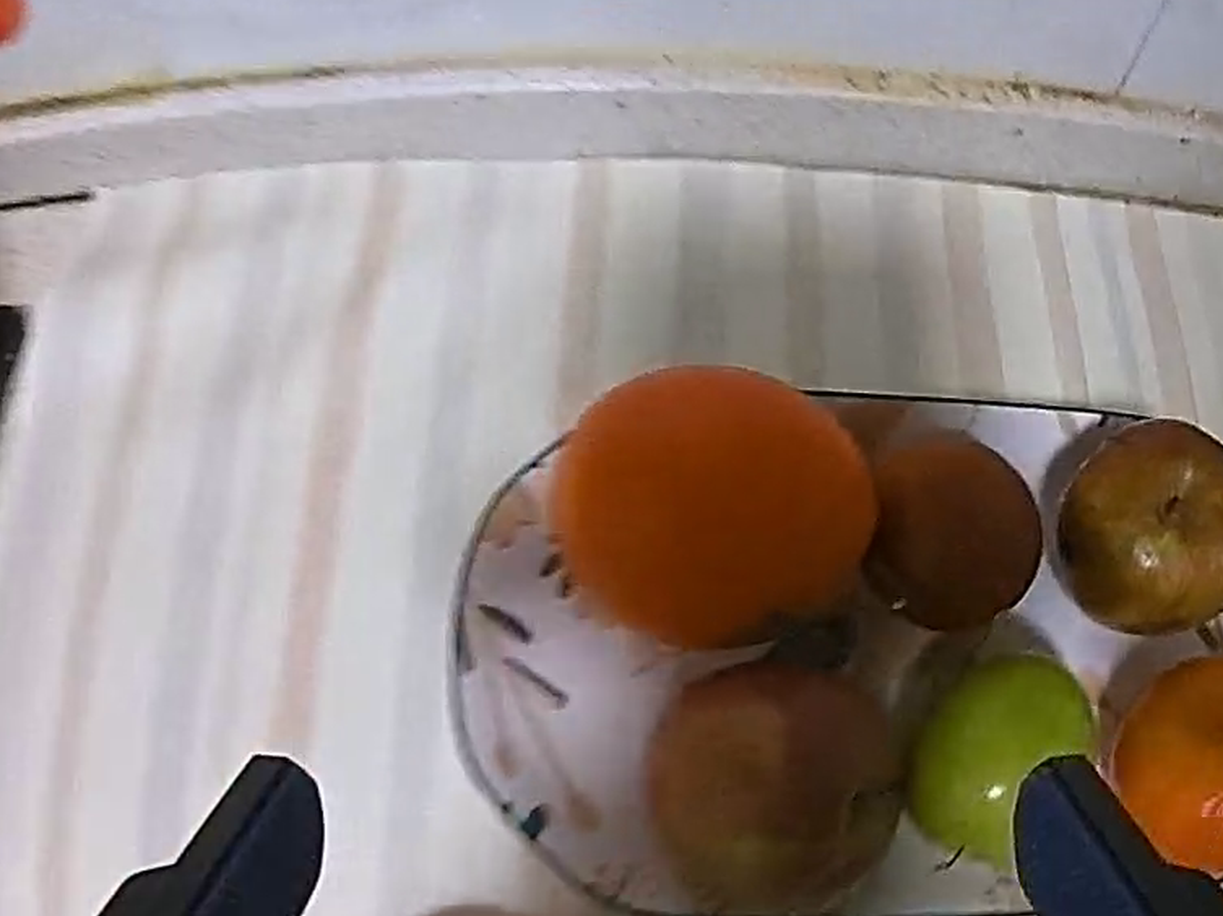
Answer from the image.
Q: xyz of the green apple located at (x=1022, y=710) relative to the camera, in millimetres, axes x right, y down, z forward.
A: [95, 59, 244]
